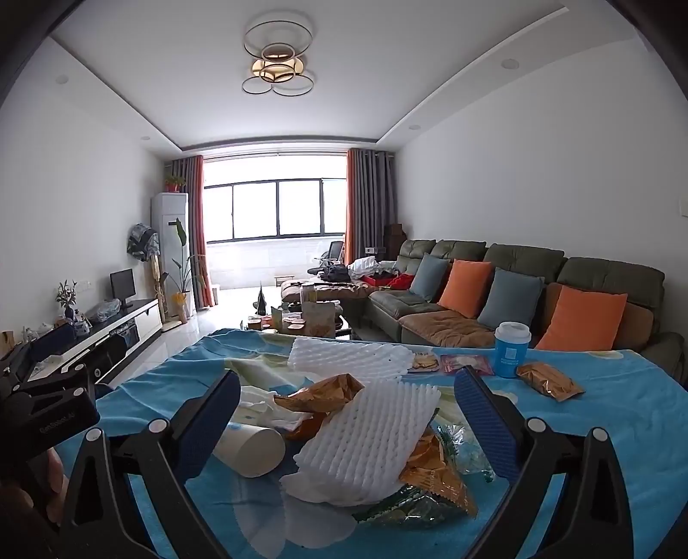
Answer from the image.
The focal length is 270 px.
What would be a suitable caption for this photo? A robot's grippers reach over a table strewn with packaging in a bright living room.
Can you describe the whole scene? Dark gripper jaws frame a table with a blue cloth, covered in crumpled wrappers, white foam padding and cups. Beyond it is a living room with a sofa and cushions along the right wall and a low cabinet on the left. A wide window with curtains lights the room from the far end.
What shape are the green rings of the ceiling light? They're circular, but gold and dark, not green.
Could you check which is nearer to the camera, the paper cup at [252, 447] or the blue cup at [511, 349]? the paper cup
